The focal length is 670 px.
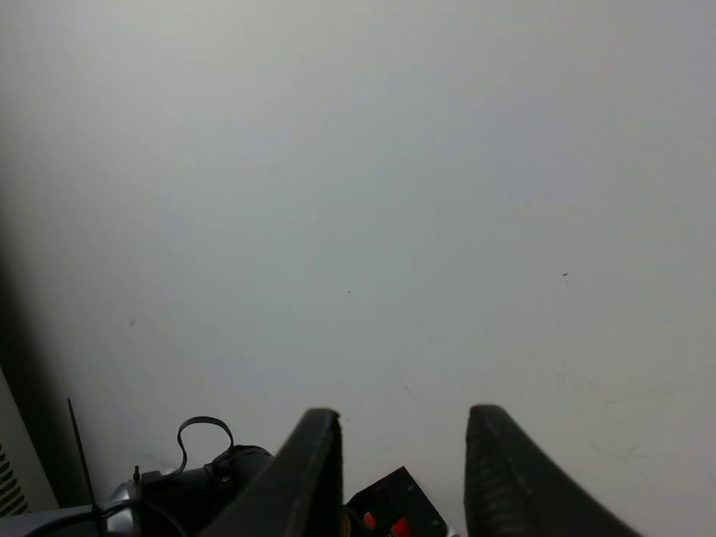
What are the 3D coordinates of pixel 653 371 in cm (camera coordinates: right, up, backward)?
(27.5, -9.6, -62.1)

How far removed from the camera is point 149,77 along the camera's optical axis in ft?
2.518

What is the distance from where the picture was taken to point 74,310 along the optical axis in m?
1.079

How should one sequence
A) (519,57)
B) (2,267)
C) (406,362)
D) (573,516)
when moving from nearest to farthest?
(573,516) < (519,57) < (406,362) < (2,267)

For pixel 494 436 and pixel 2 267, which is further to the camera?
pixel 2 267

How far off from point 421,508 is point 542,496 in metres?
0.558

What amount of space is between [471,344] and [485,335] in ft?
0.070

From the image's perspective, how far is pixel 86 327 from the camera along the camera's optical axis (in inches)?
42.55

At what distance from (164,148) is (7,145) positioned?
0.307 metres

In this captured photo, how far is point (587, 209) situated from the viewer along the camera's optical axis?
1.908 ft

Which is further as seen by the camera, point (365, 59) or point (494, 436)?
point (365, 59)

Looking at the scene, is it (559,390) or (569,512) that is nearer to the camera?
(569,512)

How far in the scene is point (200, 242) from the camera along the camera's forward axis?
85.3cm

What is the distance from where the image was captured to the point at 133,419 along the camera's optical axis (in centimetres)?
113.4

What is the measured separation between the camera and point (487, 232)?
0.641 meters

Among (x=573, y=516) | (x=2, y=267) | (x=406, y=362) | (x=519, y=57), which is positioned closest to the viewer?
(x=573, y=516)

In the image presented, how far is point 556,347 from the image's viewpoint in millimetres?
660

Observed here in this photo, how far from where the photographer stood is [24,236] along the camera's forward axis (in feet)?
3.490

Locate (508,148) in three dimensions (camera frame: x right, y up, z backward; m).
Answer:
(0.132, 0.105, -0.592)

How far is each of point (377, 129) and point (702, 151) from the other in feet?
0.928

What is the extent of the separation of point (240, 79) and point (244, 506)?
26.29 inches

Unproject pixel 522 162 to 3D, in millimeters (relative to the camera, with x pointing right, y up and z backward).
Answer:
(144, 93, -592)

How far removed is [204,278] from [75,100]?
26.5cm
